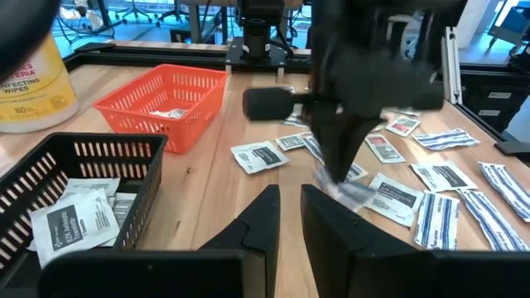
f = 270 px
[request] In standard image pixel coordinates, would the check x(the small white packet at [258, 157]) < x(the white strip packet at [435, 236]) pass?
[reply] yes
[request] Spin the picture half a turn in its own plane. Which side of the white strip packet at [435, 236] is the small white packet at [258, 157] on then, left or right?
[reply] right
